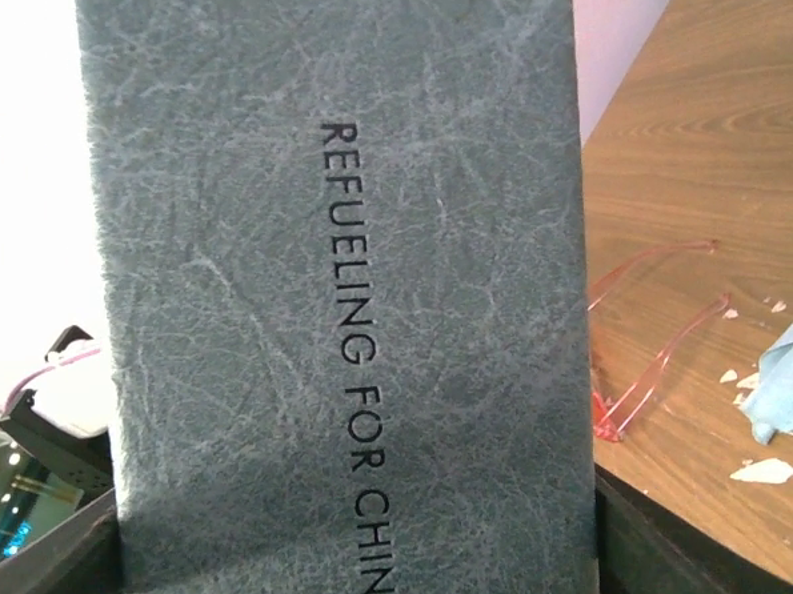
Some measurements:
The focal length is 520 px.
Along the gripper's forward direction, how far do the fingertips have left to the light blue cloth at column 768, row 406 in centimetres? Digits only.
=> 20.2
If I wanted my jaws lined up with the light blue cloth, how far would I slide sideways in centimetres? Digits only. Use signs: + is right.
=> +26.0
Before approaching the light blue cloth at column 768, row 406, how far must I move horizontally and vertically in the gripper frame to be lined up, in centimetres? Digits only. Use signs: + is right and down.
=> [+26.0, +13.4]
